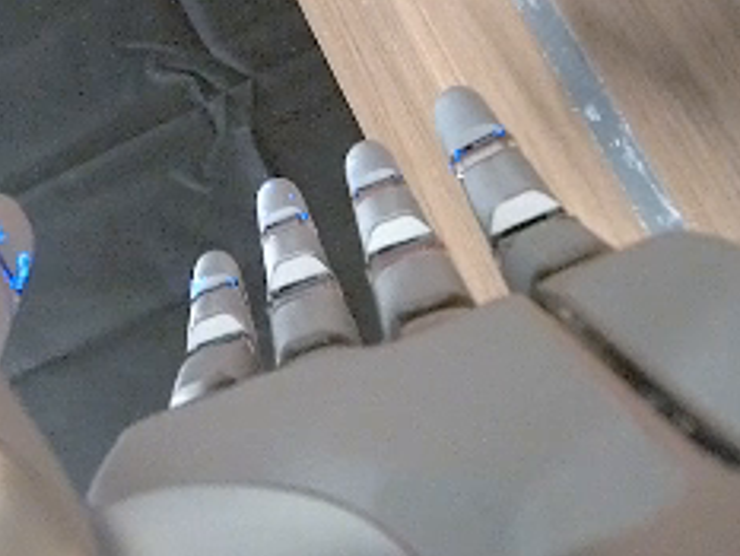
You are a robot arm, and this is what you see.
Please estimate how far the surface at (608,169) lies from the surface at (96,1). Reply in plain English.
Roughly 0.376 metres in a straight line.
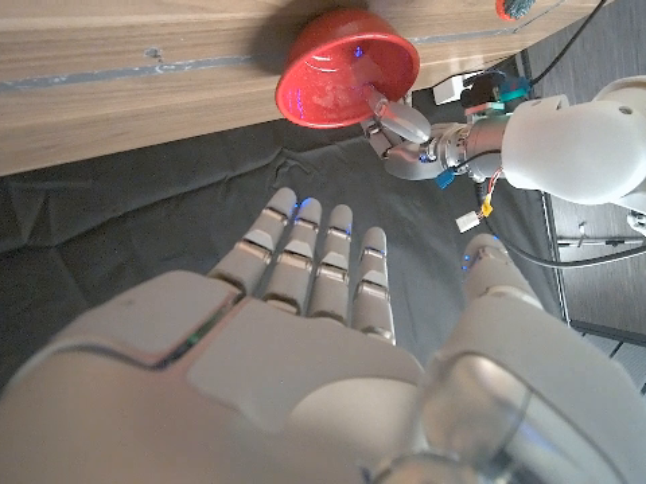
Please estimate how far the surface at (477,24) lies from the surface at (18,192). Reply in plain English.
Roughly 0.737 metres in a straight line.
